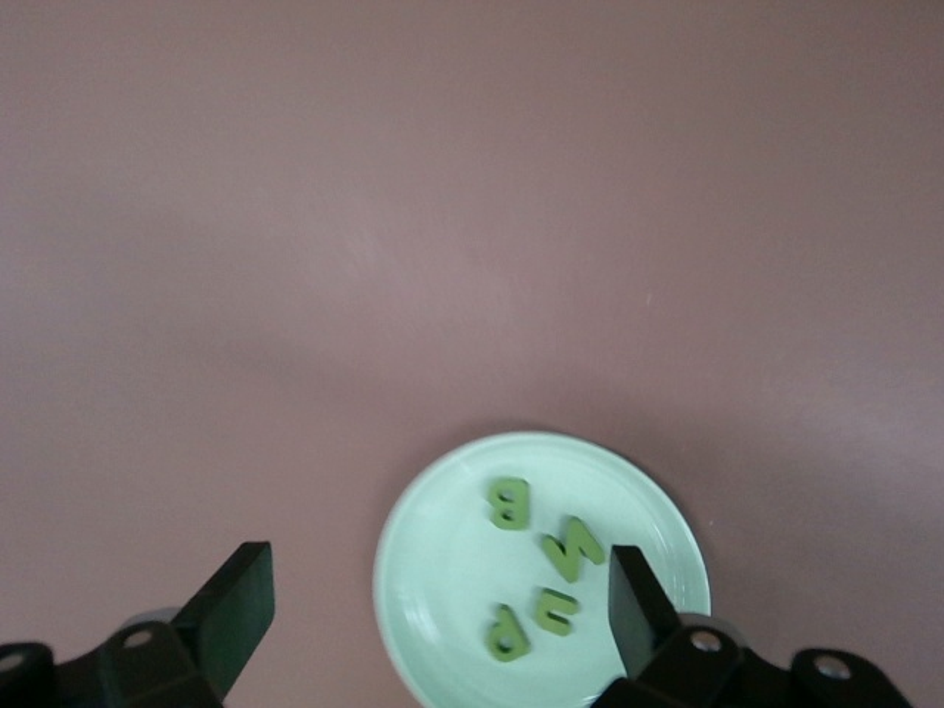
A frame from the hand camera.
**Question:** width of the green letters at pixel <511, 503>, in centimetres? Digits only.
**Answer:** 2.5

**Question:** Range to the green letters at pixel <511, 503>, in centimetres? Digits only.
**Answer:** 36.2

